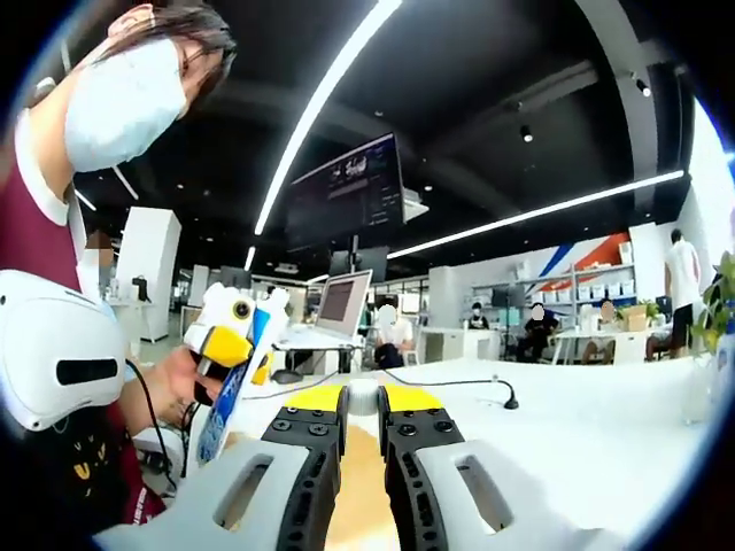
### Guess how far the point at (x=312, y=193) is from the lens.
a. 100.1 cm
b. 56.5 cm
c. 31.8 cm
a

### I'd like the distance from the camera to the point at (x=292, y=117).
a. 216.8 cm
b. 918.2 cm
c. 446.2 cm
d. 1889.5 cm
a

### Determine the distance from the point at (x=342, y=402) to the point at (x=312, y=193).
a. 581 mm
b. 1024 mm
b

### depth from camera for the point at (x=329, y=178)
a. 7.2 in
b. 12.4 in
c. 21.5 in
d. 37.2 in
d

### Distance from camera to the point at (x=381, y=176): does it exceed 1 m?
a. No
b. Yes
a

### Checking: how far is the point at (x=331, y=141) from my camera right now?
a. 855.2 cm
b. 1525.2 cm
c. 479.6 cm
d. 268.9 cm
d

